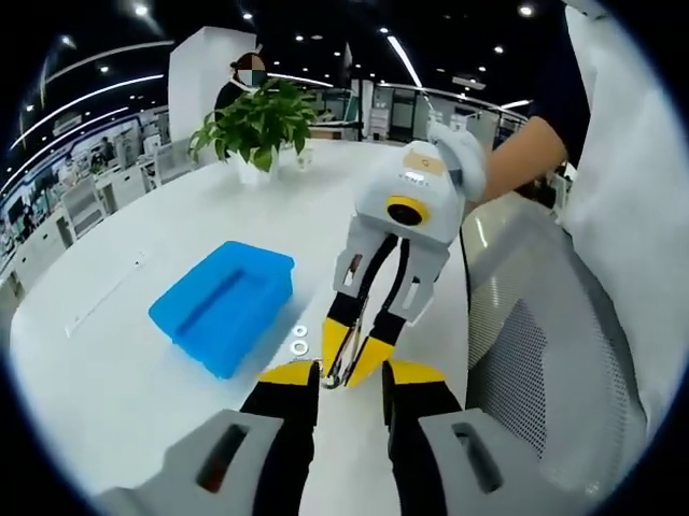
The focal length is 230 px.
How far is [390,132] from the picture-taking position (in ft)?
16.75

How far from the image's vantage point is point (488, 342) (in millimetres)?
250

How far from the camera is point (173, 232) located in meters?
0.42

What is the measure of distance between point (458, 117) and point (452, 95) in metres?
0.63

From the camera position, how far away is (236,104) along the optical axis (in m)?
0.52

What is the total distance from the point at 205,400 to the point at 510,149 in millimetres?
432

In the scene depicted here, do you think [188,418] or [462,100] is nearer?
[188,418]

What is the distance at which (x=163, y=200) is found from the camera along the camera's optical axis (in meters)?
0.60

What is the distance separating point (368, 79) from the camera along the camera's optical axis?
436.2 centimetres

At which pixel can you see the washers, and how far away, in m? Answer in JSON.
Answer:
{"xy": [298, 330], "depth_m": 0.254}

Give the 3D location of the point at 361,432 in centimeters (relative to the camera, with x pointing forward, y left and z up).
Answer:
(16.0, -1.1, -15.7)

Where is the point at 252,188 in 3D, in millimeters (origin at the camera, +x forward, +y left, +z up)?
(639, 301, 217)

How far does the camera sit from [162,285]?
0.28 metres

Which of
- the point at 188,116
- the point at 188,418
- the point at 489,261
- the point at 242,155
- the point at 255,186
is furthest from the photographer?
the point at 188,116

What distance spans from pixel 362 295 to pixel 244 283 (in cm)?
21.0

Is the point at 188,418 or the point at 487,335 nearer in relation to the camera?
the point at 188,418

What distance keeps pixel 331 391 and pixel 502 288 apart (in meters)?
0.27

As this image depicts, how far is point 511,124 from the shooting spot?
399.6 centimetres
